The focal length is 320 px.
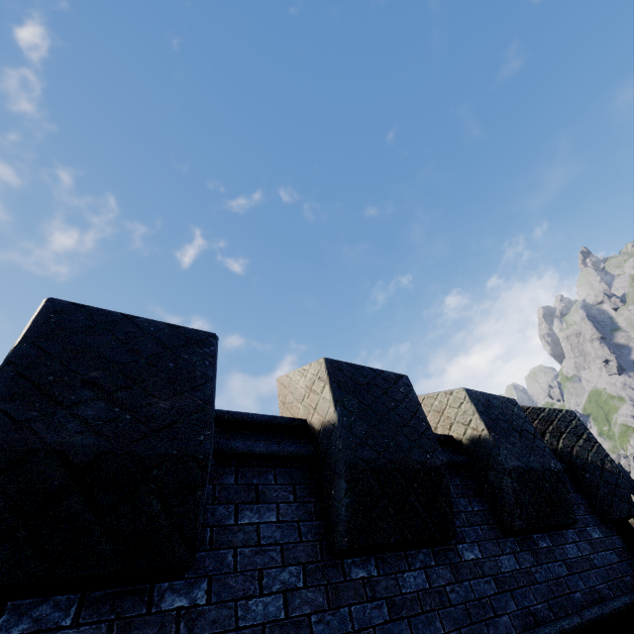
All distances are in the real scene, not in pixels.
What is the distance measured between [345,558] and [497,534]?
226 centimetres

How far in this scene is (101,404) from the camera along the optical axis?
214 centimetres

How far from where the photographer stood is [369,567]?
2.81 m

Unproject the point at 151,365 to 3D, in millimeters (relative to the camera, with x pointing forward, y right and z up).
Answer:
(2510, -1314, -380)

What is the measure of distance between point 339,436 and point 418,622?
1638 mm

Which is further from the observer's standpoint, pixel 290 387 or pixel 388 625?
pixel 290 387

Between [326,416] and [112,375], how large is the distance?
6.39 feet

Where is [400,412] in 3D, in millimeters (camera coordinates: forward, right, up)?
(3635, 960, -1096)

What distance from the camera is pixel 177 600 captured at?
2.06 metres

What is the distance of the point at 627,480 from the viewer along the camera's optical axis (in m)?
12.0

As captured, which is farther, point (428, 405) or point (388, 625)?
point (428, 405)

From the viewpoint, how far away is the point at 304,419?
3.58 m

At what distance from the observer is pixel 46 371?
2105mm

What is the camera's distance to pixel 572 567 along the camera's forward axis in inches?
160

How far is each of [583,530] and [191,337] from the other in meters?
6.20

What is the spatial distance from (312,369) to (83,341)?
2242mm

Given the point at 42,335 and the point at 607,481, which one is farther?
the point at 607,481

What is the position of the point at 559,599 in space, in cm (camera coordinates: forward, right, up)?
(361, 276, -322)

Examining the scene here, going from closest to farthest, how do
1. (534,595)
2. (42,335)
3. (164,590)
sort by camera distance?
(164,590), (42,335), (534,595)

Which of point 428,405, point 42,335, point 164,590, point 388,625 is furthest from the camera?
point 428,405

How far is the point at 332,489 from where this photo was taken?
2895 millimetres

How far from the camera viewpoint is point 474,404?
4.60 metres

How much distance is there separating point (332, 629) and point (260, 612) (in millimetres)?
593
